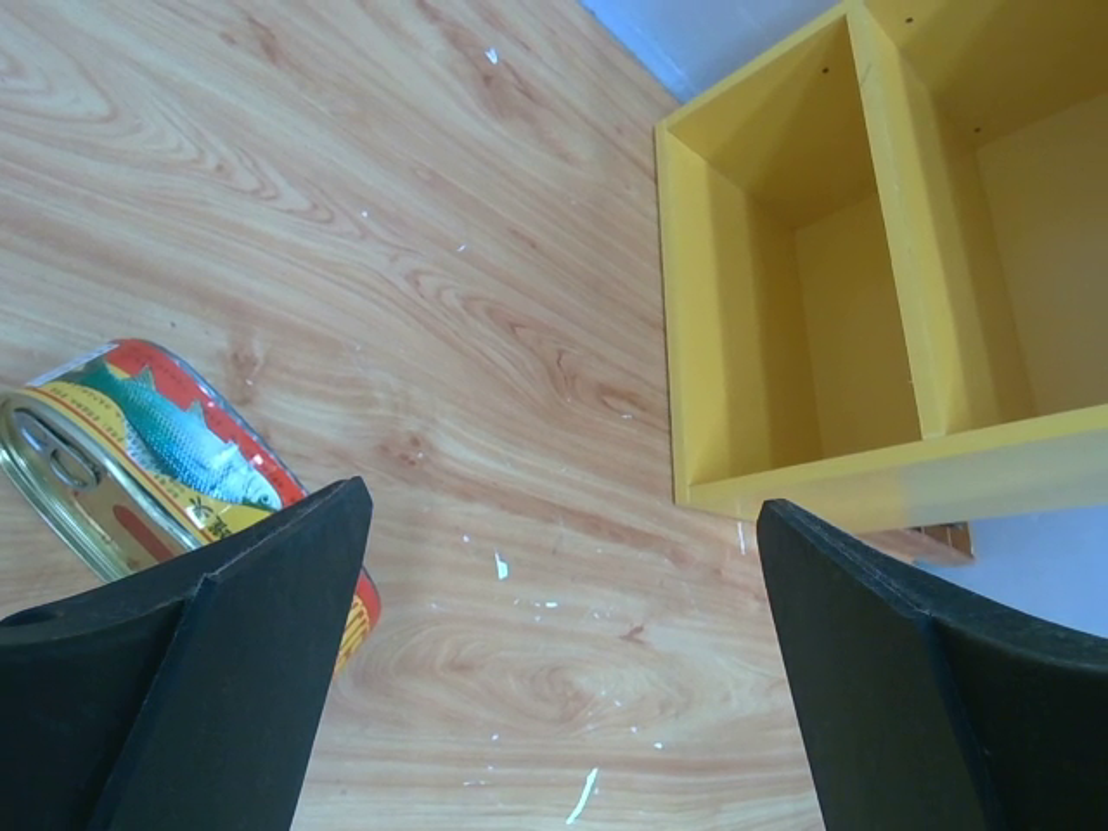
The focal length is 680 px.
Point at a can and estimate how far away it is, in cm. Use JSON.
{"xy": [139, 459], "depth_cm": 20.6}
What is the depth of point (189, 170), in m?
0.30
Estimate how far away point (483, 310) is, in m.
0.41
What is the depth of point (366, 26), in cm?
39.7
